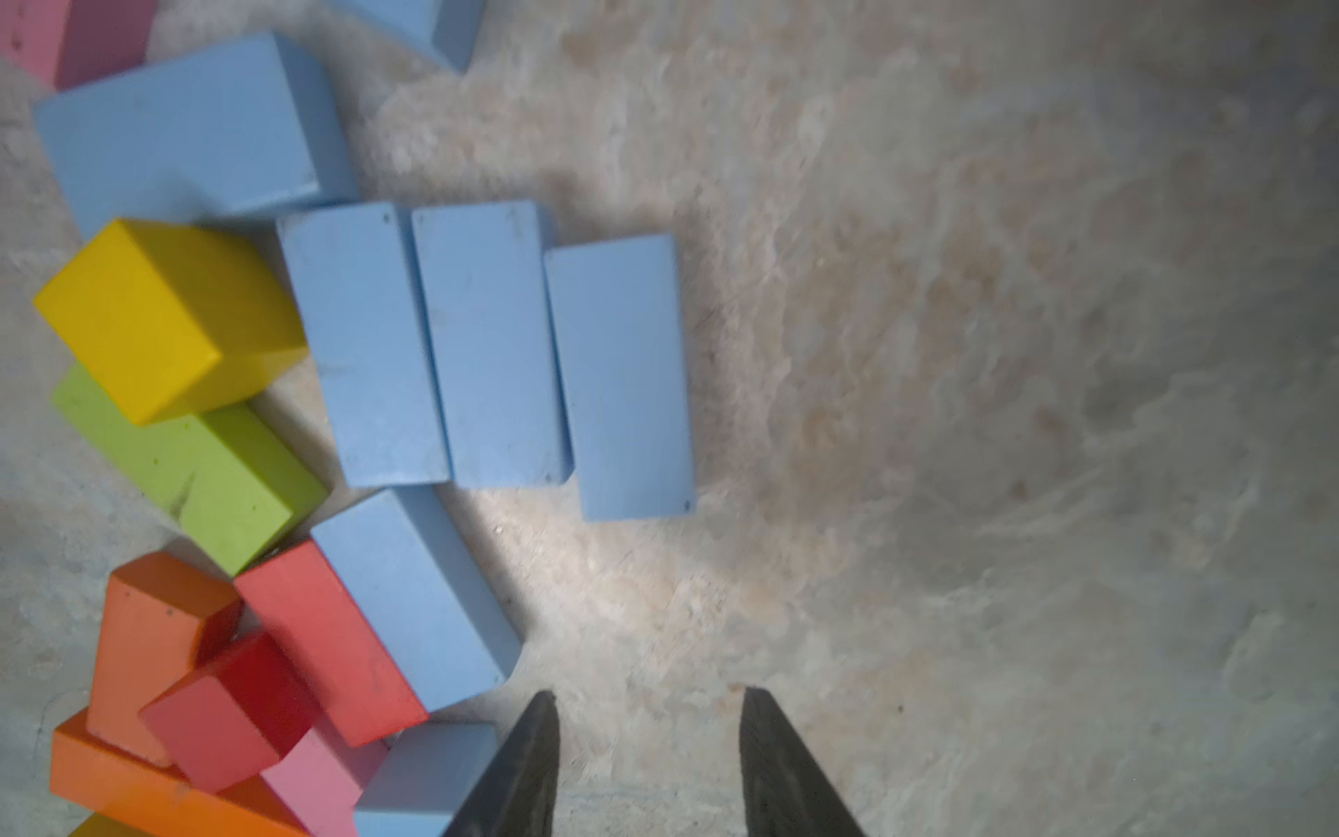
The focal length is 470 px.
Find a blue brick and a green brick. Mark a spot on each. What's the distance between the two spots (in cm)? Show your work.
Blue brick: pixel (616, 280), depth ≈ 10.8 cm
Green brick: pixel (211, 466), depth ≈ 12.5 cm
Difference across the image ≈ 11.6 cm
Depth difference = 12.5 - 10.8 = 1.7 cm
Straight-line distance = √(difference across the image² + depth difference²) = √(11.6² + 1.7²) = 11.7 cm
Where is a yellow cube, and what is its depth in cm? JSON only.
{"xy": [169, 309], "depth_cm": 10.0}
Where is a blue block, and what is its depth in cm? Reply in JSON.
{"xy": [197, 137], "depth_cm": 10.5}
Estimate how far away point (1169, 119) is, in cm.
10.4
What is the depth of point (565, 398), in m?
0.119
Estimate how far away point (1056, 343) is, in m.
0.117
